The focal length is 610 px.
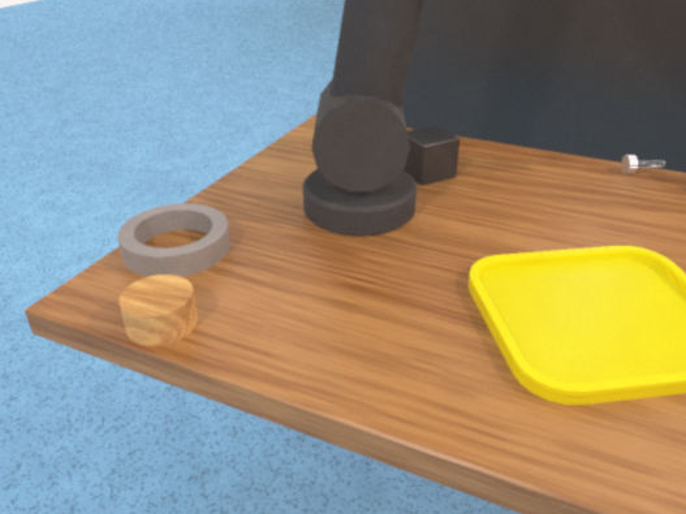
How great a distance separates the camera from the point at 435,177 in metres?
0.742

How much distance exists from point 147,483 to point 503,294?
823 mm

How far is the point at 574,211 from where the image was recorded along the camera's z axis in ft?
2.244

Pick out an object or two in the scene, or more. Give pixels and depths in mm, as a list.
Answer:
- cube [431,155]: 722 mm
- cylinder [158,310]: 487 mm
- tray [609,325]: 508 mm

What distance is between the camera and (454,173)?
2.477 feet

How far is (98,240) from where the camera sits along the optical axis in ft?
5.910

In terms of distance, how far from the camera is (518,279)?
567mm

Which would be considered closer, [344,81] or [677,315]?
[677,315]

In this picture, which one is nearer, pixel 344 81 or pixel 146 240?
pixel 344 81

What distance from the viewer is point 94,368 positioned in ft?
4.406

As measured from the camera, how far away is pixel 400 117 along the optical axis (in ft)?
1.918

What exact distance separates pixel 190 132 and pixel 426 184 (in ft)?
6.500

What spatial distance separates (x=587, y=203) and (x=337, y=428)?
1.419ft

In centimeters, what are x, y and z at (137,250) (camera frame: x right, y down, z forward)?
(-19.2, -0.6, 57.3)

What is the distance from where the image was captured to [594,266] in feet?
1.918

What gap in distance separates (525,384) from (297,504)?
72.1cm

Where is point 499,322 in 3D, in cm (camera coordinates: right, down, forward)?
(12.8, 5.3, 49.7)
